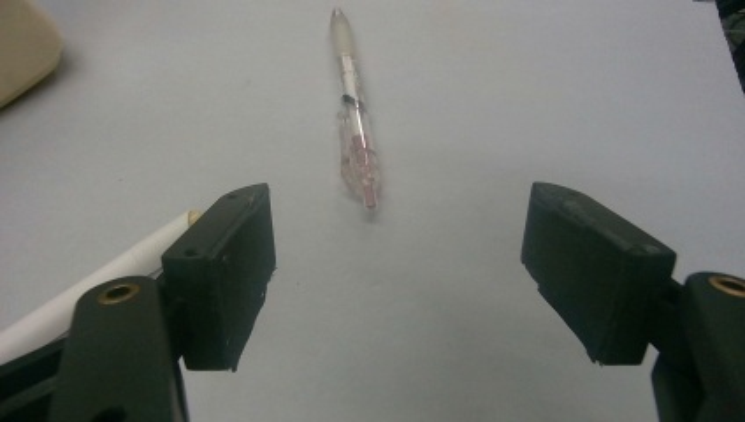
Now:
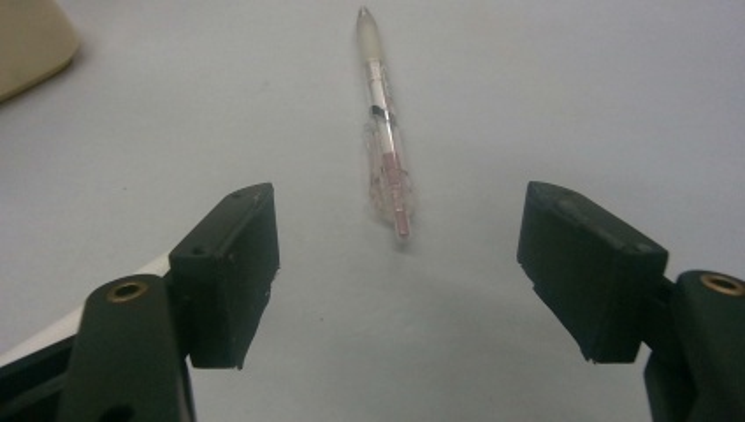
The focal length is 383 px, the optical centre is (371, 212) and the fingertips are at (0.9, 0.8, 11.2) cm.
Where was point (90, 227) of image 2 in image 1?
[88, 215]
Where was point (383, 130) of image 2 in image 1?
[353, 116]
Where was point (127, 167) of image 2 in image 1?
[121, 162]
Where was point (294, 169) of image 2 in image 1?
[274, 157]
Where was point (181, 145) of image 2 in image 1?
[171, 140]
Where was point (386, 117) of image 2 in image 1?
[356, 104]
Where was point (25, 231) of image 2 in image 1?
[28, 220]
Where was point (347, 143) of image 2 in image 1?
[321, 130]
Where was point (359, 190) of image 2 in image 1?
[332, 173]
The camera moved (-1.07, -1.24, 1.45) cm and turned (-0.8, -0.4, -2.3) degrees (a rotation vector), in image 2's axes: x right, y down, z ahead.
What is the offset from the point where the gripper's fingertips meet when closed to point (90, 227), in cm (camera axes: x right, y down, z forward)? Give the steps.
Same point in image 1: (88, 215)
Lens distortion: small
With the camera's turn undone = (88, 215) rotated by (0.8, 0.4, 2.3) degrees = (92, 198)
Shift in y = 198 - 227 = -29 px
Pixels from centre = 198 - 212 = -14 px
Depth = (focal length · move down - pixels from centre · move ahead) / shift = (383 · (-1.24) - (-14) · 1.45) / (-29) = (-474.92 - (-20.3)) / (-29) = -454.62 / (-29) = 15.7 cm
Right of the camera = (x - centre x) · depth / focal length = (90 - 371) · 15.7 / 383 = -11.5 cm
Down from the camera = (y - centre y) · depth / focal length = (227 - 212) · 15.7 / 383 = 0.6 cm
From the fingertips = (right, down, depth) - fingertips = (-11.5, 0.6, 15.7) - (0.9, 0.8, 11.2) = (-12.4, -0.2, 4.5) cm
Would the fingertips close on that exact spot? no
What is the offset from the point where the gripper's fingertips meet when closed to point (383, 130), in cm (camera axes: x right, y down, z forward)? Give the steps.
Same point in image 1: (353, 116)
Lens distortion: small
With the camera's turn undone = (353, 116) rotated by (0.8, 0.4, 2.3) degrees = (360, 110)
Shift in x = 360 - 383 = -23 px
Pixels from centre = 360 - 371 = -11 px
Depth = (focal length · move right - pixels from centre · move ahead) / shift = (383 · (-1.07) - (-11) · 1.45) / (-23) = (-409.81 - (-15.95)) / (-23) = -393.86 / (-23) = 17.1 cm
Right of the camera = (x - centre x) · depth / focal length = (383 - 371) · 17.1 / 383 = 0.5 cm
Down from the camera = (y - centre y) · depth / focal length = (130 - 212) · 17.1 / 383 = -3.7 cm
From the fingertips = (right, down, depth) - fingertips = (0.5, -3.7, 17.1) - (0.9, 0.8, 11.2) = (-0.4, -4.5, 5.9) cm
Would the fingertips close on that exact spot? no
